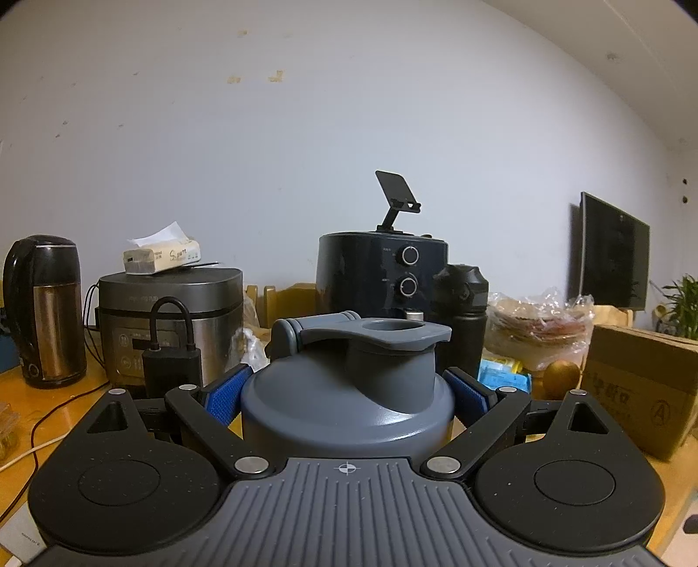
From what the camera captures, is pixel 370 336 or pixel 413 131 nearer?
pixel 370 336

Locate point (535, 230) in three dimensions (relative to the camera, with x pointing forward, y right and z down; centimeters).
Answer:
(120.4, 80.8, -27.2)

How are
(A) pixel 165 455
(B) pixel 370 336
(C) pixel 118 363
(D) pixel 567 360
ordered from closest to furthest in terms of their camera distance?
(A) pixel 165 455
(B) pixel 370 336
(C) pixel 118 363
(D) pixel 567 360

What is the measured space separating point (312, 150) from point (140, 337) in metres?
0.76

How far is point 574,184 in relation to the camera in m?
1.25

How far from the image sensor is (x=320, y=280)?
667 millimetres

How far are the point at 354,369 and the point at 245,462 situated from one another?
0.167 feet

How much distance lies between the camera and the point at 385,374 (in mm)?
101

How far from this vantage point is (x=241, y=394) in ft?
0.36

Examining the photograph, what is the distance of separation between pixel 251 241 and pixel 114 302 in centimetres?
56.4

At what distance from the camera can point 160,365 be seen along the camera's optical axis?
321 millimetres

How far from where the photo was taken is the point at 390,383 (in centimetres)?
10.0

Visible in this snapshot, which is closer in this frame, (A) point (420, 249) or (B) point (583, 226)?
(A) point (420, 249)

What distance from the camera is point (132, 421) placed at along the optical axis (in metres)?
0.07

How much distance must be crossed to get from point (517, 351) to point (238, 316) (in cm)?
57.2

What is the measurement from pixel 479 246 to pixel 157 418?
1206 mm

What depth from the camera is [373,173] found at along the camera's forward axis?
3.266 feet

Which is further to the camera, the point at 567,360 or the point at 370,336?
the point at 567,360

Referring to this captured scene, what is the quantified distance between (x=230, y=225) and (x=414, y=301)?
23.80 inches

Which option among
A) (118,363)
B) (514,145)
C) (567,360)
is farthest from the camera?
(514,145)

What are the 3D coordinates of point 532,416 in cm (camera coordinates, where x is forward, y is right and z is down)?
(8.6, 5.9, 3.9)

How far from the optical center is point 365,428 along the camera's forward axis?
0.09 m

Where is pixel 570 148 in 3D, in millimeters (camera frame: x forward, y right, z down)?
(1223, 1126, -736)
